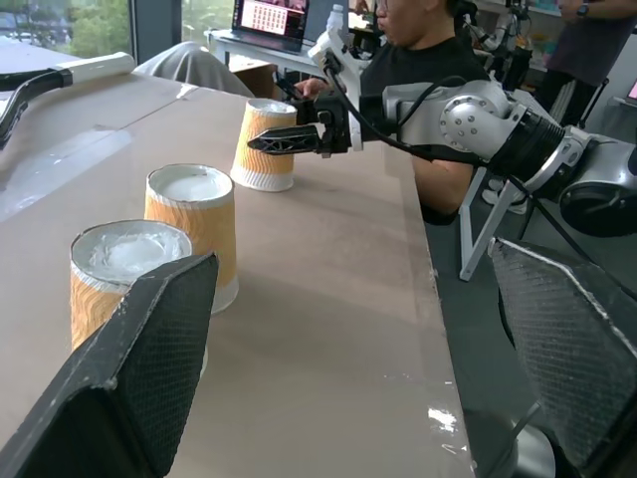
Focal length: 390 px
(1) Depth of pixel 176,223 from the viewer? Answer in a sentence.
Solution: Pixel 176,223 lies at roughly 25.8cm from the camera.
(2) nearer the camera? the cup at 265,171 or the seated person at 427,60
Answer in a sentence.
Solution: Of the cup at 265,171 and the seated person at 427,60, the one in front from the camera's view is the cup.
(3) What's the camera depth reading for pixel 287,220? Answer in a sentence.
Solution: Pixel 287,220 lies at roughly 42.1cm from the camera.
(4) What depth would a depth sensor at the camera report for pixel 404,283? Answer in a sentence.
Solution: The distance between the camera and pixel 404,283 comes out to 36.8cm.
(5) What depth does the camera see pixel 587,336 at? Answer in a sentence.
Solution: From where the picture was taken, pixel 587,336 is about 6.6cm away.
